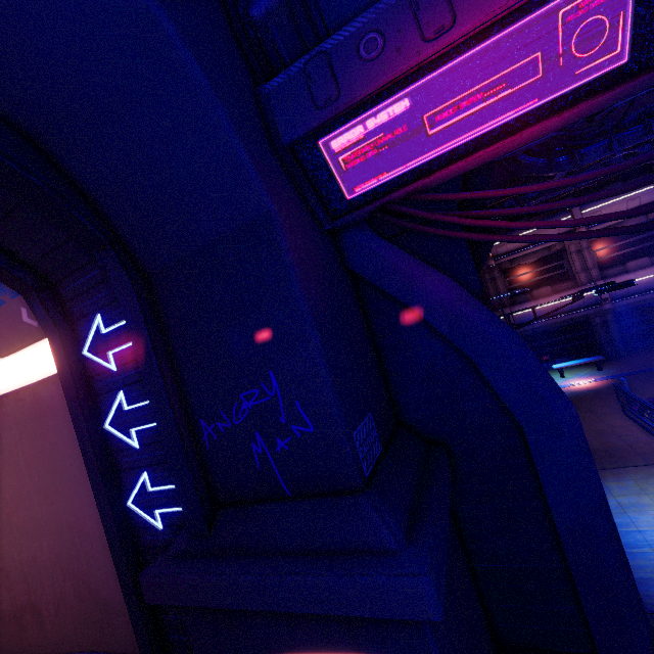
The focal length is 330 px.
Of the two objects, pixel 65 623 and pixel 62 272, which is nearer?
pixel 62 272

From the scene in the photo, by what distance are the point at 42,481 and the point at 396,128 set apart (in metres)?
10.5

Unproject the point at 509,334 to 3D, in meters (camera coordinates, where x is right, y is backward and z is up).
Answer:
(3.04, -5.45, -0.13)

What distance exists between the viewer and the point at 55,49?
140 inches

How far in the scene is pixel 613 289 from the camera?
7328mm

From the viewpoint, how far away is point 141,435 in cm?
562

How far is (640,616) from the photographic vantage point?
16.9 feet

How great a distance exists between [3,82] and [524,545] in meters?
10.1

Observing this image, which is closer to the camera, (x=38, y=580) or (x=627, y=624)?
(x=627, y=624)

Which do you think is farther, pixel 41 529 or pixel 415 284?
pixel 41 529

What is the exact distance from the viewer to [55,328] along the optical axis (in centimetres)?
585

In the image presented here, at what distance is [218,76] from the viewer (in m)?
3.96

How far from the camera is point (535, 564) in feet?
18.8

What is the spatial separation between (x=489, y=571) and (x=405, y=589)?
399 centimetres

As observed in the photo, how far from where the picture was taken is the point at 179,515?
17.8ft

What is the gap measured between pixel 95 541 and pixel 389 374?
7.44 m

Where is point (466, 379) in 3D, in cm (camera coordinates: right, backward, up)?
(251, -589, -95)

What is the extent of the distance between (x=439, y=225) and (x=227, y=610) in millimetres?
7920

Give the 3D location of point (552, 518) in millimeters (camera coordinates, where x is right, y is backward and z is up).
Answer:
(3666, -5320, -3117)

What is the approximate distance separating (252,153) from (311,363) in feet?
9.15

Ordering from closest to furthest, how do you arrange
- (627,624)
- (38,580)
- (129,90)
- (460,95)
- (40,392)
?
(129,90)
(460,95)
(627,624)
(40,392)
(38,580)

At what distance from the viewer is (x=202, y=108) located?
3861 mm

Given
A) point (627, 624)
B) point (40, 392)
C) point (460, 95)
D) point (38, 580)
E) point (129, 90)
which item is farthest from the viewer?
point (38, 580)
